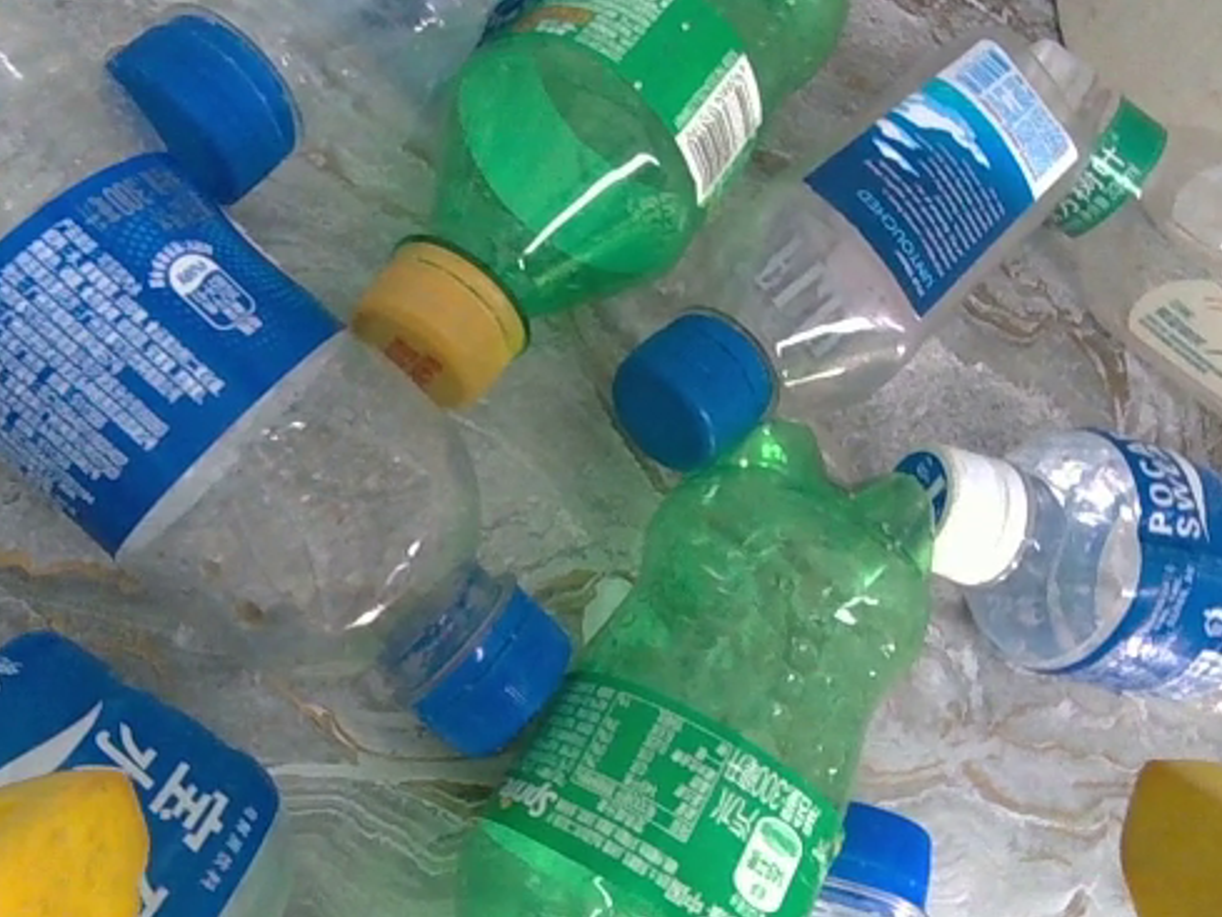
breadth of the green printed label at x=643, y=790 - 2.9 centimeters
breadth of the blue label at x=121, y=326 - 5.0 centimeters
the green printed label at x=643, y=790 length estimate - 5.6 centimeters
distance the green printed label at x=643, y=790 to the blue label at x=121, y=326 - 10.8 centimeters
